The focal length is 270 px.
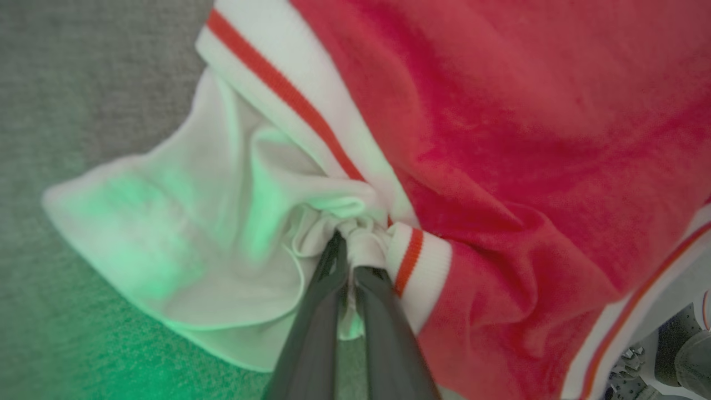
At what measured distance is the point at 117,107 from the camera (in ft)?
0.233

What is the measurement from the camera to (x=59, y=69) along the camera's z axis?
62mm

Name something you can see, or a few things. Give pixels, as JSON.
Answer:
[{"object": "white sleeve", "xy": [166, 233]}]

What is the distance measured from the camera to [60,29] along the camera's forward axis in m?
0.062

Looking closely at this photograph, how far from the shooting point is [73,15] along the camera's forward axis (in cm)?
6.2

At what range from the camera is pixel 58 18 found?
0.202ft

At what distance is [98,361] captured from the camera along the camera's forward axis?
0.255ft

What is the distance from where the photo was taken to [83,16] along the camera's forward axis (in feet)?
0.207

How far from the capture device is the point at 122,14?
2.65 inches
